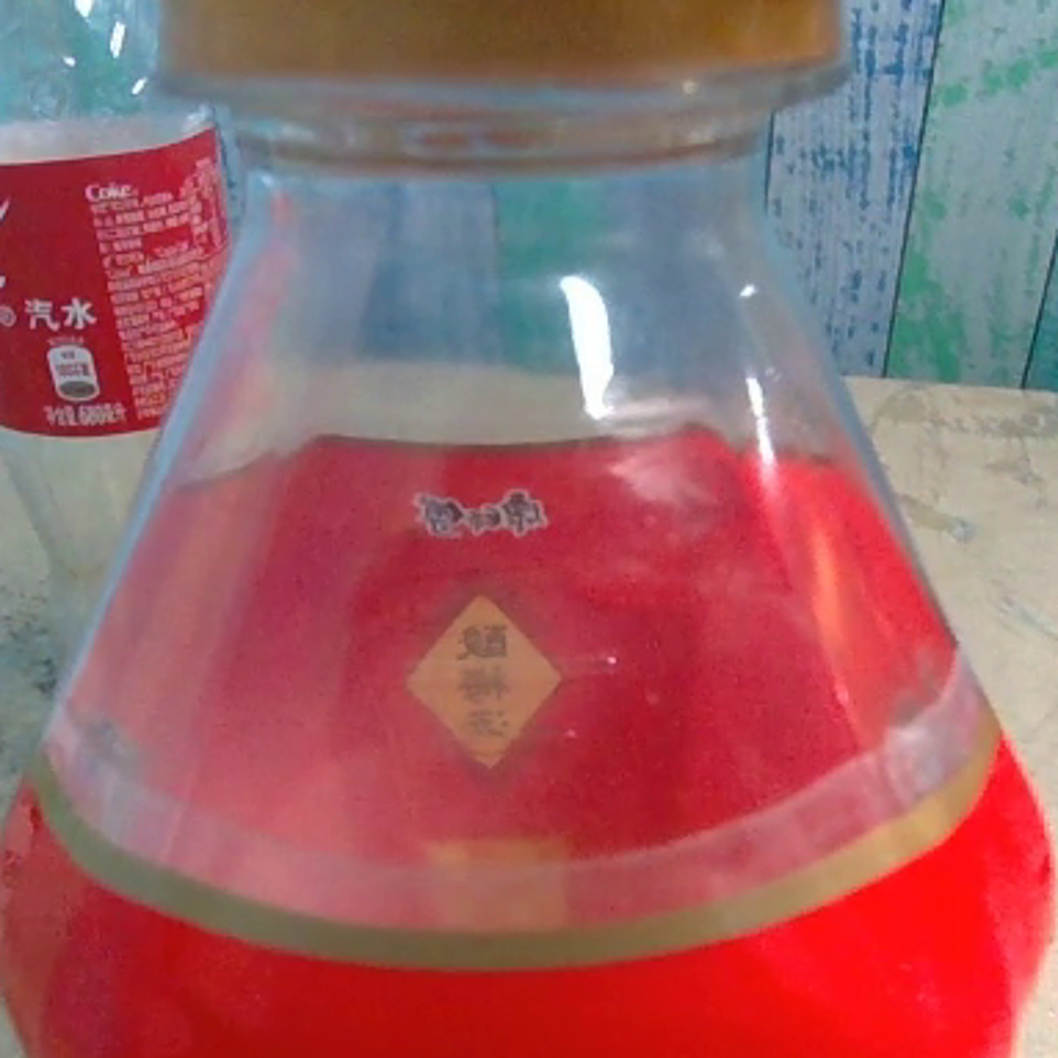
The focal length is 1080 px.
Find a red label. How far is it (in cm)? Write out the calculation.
Position in the image: (81, 263)
Edge pixels: (66, 162), (89, 435)
Apparent size = sqrt((89 - 66)**2 + (435 - 162)**2) = 274 px
Actual size ~ 6.2 cm
Depth = focal length * actual size / apparent size = 1080 * 6.2 / 274 = 24.4 cm
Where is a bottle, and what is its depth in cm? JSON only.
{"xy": [67, 180], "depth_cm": 23.5}
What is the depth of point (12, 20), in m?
0.23
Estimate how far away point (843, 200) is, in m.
0.62
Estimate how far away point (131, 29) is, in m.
0.24
